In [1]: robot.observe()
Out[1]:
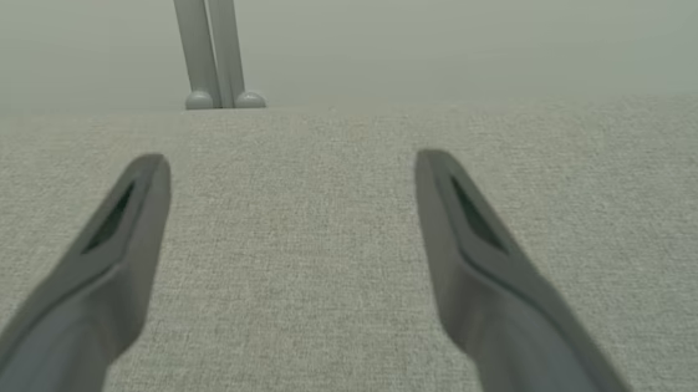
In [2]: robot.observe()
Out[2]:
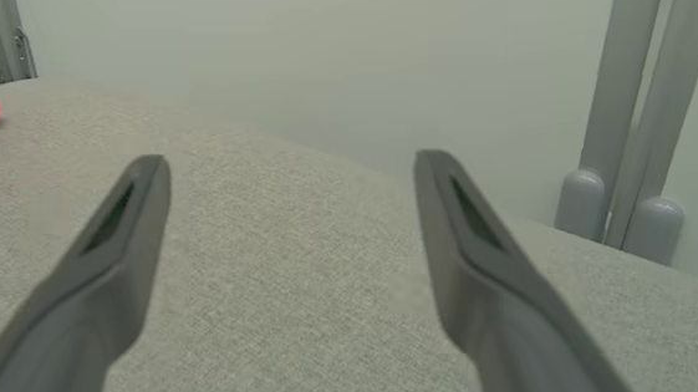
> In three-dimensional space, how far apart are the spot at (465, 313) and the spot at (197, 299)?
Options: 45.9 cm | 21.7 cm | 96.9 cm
21.7 cm
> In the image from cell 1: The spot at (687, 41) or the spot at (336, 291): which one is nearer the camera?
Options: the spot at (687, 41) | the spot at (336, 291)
the spot at (336, 291)
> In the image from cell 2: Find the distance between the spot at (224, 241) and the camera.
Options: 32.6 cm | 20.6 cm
32.6 cm
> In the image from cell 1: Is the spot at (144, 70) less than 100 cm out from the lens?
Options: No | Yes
Yes
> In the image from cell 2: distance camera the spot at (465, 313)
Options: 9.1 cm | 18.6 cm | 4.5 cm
9.1 cm
